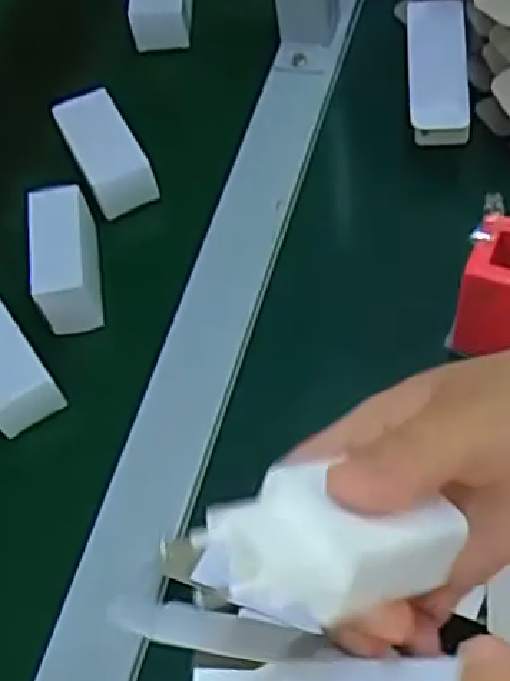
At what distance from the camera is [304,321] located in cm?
70.9

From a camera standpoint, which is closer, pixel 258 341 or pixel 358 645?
pixel 358 645

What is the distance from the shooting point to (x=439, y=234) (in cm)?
65.5

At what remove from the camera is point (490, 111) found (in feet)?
2.114

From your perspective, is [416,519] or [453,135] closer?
[416,519]

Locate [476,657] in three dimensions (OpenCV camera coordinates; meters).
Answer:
(0.057, 0.082, 0.208)

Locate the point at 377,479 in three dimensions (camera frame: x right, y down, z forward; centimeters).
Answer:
(3.2, 3.6, 21.9)

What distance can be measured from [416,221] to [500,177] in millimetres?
70

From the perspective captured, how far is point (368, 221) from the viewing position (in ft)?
2.174

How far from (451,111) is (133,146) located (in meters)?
0.224

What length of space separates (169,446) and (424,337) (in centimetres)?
25.4

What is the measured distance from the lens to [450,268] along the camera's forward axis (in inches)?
26.11

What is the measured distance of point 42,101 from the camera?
97.6cm

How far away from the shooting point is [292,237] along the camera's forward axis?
0.673 meters

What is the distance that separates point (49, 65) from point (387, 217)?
0.477 m

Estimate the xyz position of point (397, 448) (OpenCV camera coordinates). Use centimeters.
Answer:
(3.8, 2.8, 22.2)

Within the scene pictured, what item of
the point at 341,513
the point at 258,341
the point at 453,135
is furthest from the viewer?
the point at 258,341

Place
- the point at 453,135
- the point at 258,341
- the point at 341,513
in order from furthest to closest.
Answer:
the point at 258,341, the point at 453,135, the point at 341,513

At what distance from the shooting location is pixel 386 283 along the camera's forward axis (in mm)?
681

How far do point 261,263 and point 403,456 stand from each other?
0.556 m

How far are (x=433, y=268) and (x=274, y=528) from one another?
1.584 ft

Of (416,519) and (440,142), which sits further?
(440,142)

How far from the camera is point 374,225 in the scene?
2.177ft
